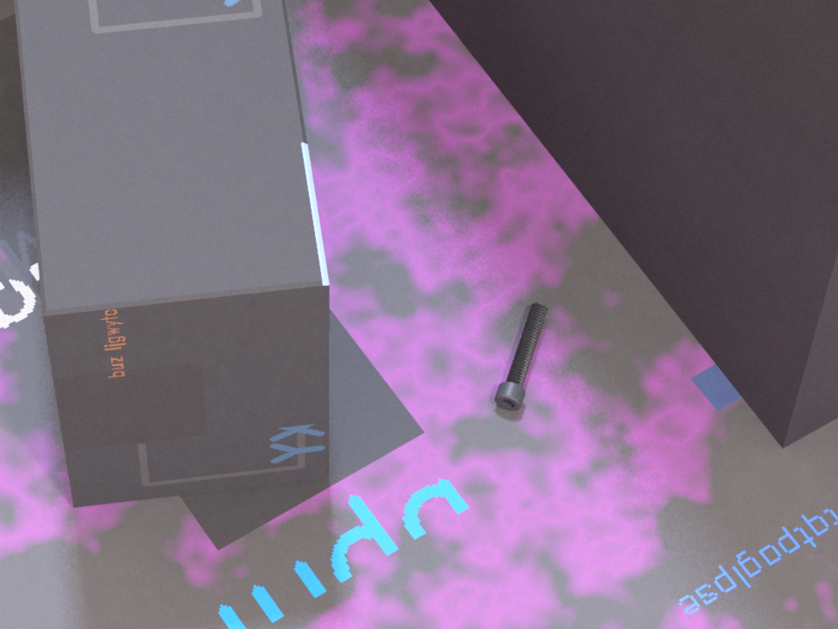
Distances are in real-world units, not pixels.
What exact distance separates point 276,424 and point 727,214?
0.105 metres

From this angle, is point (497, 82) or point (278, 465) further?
point (497, 82)

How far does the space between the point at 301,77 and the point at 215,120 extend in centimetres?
10.8

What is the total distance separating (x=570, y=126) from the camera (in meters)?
0.645

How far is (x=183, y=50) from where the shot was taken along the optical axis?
0.577 metres

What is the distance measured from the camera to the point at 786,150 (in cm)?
55.5

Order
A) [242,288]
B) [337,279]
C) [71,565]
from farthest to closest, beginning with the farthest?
[337,279], [71,565], [242,288]

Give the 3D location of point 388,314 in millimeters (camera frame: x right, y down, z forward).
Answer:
(-7, 0, 638)

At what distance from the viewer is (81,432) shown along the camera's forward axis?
0.582 meters

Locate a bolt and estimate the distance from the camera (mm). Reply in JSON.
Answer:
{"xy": [521, 360], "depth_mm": 627}

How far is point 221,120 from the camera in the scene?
22.34 inches

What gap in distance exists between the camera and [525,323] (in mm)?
633

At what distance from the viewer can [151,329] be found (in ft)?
1.812

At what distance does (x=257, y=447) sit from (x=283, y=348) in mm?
40

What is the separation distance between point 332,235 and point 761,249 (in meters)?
0.112

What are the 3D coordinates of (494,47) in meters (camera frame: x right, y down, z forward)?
(0.018, -0.063, 0.663)

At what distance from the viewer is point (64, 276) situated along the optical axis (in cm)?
54.7

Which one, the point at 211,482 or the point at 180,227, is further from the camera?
the point at 211,482
